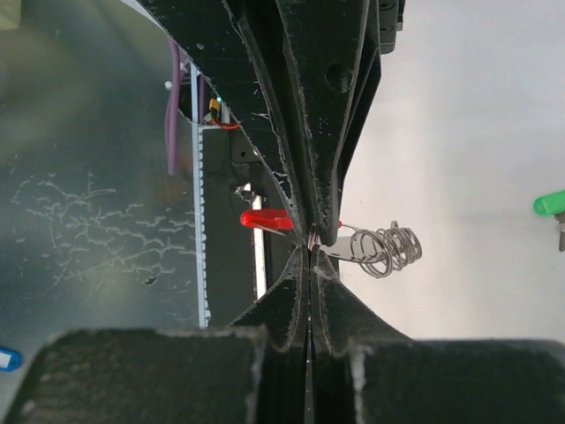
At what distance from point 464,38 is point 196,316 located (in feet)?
1.479

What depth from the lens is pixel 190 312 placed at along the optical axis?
1.467ft

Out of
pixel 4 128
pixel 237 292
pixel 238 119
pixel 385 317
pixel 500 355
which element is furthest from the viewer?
pixel 4 128

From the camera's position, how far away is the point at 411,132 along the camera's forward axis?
430 millimetres

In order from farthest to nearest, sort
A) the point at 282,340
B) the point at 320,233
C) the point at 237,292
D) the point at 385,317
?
the point at 237,292 > the point at 385,317 > the point at 320,233 > the point at 282,340

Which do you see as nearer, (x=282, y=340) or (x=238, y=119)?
(x=282, y=340)

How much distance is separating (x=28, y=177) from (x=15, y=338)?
198mm

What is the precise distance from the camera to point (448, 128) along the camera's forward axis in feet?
1.386

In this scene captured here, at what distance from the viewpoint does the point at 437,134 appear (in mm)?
424

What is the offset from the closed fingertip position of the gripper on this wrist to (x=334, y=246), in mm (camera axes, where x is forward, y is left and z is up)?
(22, -13, 2)

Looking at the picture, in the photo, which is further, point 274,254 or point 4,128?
point 4,128

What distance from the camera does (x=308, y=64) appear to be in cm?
9.9

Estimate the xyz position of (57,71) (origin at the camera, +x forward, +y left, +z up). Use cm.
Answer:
(51.5, 29.0, 18.1)

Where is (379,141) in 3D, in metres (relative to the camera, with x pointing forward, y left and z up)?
(0.436, -0.113, 0.082)

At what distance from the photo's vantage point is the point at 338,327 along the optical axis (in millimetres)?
75

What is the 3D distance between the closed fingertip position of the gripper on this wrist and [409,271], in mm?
299

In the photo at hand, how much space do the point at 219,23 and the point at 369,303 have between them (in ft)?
1.227

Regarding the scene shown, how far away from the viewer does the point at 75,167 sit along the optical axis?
0.493 meters

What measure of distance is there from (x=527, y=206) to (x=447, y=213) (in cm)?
8.8

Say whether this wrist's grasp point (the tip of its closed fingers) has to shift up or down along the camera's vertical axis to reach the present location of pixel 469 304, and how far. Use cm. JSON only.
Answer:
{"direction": "down", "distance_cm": 8.4}

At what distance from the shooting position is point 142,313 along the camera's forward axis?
1.498 ft

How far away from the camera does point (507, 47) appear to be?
1.376 ft

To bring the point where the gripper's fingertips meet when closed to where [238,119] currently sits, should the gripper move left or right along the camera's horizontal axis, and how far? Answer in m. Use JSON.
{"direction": "left", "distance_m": 0.024}

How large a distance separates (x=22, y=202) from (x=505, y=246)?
0.580 metres

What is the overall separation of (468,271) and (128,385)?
0.432 metres

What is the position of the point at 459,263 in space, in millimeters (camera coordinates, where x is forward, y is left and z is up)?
(405, -195, -57)

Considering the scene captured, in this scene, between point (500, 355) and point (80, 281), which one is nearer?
point (500, 355)
